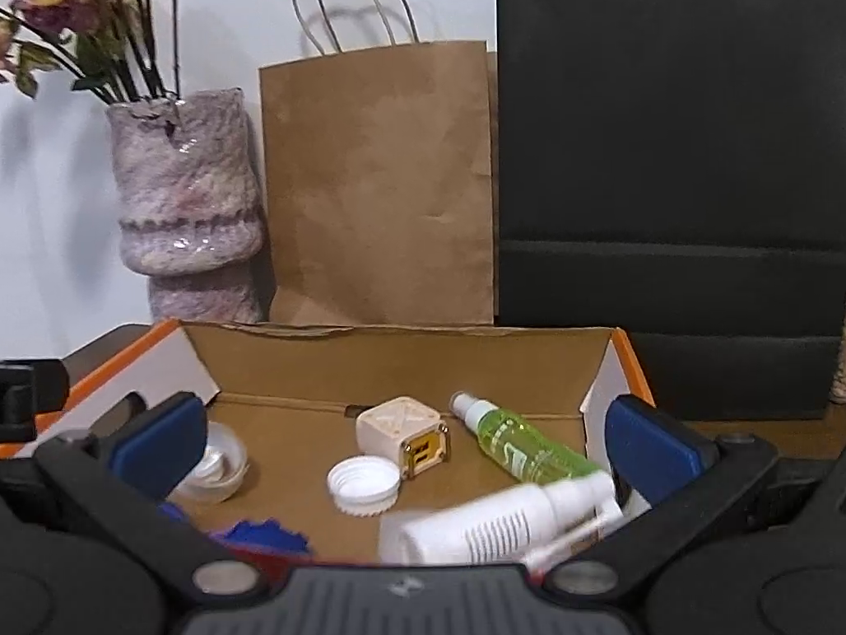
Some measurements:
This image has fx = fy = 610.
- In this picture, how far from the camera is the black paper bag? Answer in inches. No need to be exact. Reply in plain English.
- Seen from the camera, the black paper bag lies at a depth of 14 inches.
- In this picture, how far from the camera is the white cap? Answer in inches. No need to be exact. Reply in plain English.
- Seen from the camera, the white cap lies at a depth of 13 inches.
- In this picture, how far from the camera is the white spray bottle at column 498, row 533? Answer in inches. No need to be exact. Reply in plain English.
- Seen from the camera, the white spray bottle at column 498, row 533 lies at a depth of 8 inches.
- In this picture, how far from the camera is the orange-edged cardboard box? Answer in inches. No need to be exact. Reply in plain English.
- Seen from the camera, the orange-edged cardboard box lies at a depth of 14 inches.
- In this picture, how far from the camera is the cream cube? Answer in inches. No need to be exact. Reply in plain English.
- Seen from the camera, the cream cube lies at a depth of 14 inches.
